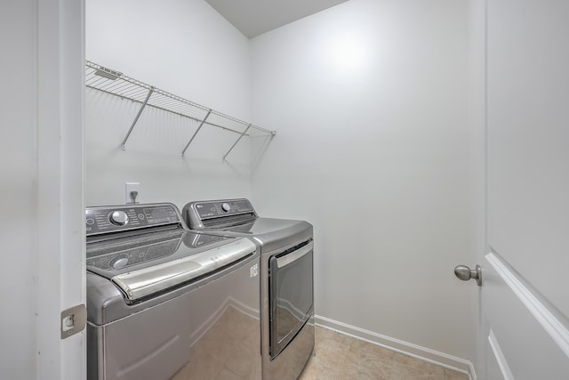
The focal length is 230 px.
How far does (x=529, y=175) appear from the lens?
0.43 meters

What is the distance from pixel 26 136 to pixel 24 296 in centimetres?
27

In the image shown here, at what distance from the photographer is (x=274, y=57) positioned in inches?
92.6

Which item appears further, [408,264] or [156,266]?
[408,264]

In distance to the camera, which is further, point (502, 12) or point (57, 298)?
point (502, 12)

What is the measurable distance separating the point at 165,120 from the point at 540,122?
1.86m

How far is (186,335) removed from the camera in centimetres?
79

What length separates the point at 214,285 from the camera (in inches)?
35.5

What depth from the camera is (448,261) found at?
5.31 feet

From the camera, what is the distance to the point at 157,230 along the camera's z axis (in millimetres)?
1345

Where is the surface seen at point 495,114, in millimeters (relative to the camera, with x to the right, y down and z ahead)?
(585, -209, 644)

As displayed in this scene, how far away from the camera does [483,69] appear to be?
76 centimetres

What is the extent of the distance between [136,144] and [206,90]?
0.80 m

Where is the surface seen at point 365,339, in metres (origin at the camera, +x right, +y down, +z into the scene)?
(0.66, 1.22, 1.90)

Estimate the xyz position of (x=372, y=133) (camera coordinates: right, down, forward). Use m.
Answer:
(0.71, -0.46, 1.87)

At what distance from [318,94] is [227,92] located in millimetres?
861

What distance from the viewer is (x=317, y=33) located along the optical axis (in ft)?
6.93

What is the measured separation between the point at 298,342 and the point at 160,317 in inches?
43.9

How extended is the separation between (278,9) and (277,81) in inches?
22.8

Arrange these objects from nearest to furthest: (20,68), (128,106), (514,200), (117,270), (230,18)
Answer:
1. (20,68)
2. (514,200)
3. (117,270)
4. (128,106)
5. (230,18)

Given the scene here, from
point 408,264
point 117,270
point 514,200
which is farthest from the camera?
point 408,264

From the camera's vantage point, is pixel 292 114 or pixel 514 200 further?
pixel 292 114

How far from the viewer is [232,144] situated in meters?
2.28
